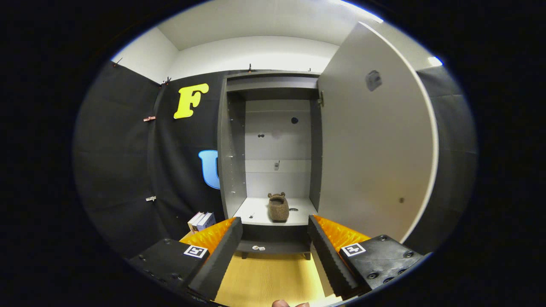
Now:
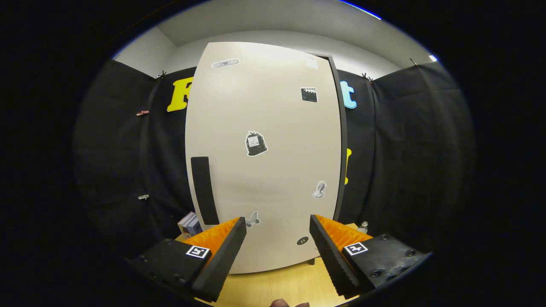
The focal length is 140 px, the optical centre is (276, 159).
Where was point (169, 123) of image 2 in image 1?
[176, 129]
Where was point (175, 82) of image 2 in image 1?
[180, 90]
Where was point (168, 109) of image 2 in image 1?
[174, 116]
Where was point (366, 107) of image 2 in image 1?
hidden
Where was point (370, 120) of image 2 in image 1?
hidden
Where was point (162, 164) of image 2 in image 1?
[170, 168]
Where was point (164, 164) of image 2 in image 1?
[172, 168]
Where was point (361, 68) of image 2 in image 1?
hidden
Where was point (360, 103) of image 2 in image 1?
hidden
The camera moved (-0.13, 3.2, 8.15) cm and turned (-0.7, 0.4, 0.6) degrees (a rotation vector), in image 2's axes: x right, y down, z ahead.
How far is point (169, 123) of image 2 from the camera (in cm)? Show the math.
Same point in image 1: (176, 129)
Lens distortion: too large to triangulate
Estimated depth: about 69.6 cm
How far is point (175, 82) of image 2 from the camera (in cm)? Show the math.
Same point in image 1: (180, 90)
Lens distortion: too large to triangulate
Estimated depth: about 65.5 cm
